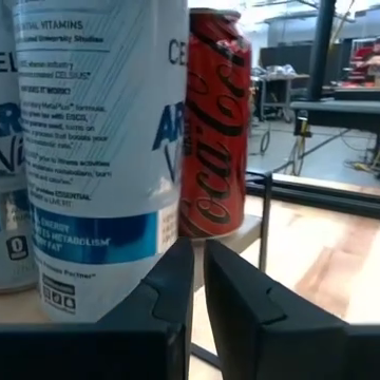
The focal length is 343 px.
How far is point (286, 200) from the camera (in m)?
0.674
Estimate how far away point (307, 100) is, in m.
1.051
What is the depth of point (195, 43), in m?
0.158
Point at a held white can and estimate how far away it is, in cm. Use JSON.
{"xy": [102, 137], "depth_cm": 10.3}
